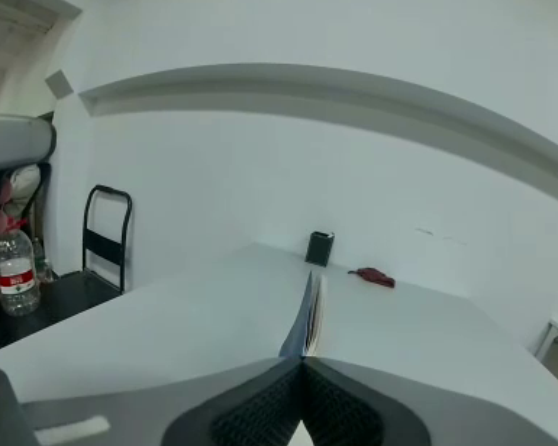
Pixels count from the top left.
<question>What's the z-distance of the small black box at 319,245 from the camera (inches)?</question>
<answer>Somewhere near 43.6 inches.</answer>
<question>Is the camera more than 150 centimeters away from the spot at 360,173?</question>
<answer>nope</answer>
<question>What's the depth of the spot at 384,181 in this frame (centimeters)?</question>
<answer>That's 112.7 centimeters.</answer>
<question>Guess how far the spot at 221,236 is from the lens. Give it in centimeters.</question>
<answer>Looks like 150.2 centimeters.</answer>
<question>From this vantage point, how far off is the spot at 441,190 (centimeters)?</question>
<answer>The depth is 102.9 centimeters.</answer>
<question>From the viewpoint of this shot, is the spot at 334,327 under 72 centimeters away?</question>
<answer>yep</answer>
